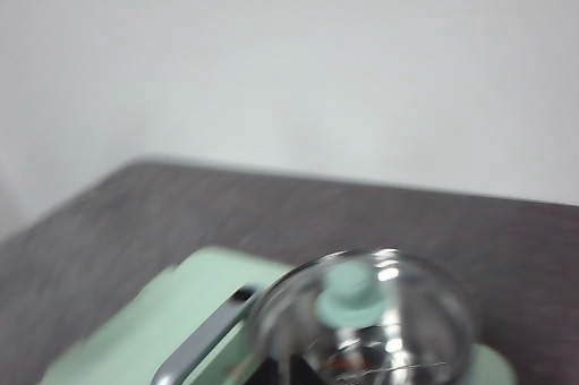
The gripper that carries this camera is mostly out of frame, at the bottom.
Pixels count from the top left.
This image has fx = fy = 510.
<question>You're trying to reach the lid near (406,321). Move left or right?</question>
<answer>Right</answer>
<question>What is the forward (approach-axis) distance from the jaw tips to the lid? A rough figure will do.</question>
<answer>About 26 cm</answer>
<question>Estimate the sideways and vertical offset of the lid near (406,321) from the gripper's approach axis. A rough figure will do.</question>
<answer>Right by 10 cm and down by 13 cm</answer>
